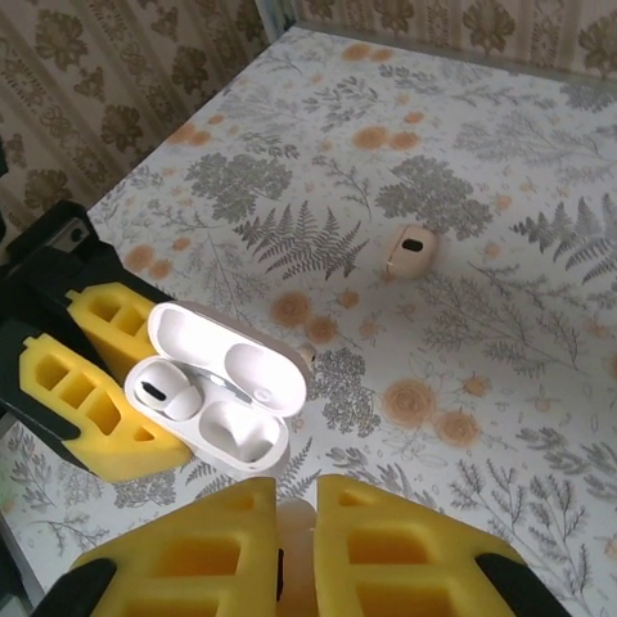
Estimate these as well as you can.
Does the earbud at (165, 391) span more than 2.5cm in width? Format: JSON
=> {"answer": false}
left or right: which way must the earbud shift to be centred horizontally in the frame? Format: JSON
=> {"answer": "right"}
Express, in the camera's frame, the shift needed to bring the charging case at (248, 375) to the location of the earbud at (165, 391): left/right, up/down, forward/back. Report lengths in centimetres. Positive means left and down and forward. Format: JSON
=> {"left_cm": 2.6, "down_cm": 0.5, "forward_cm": -0.1}
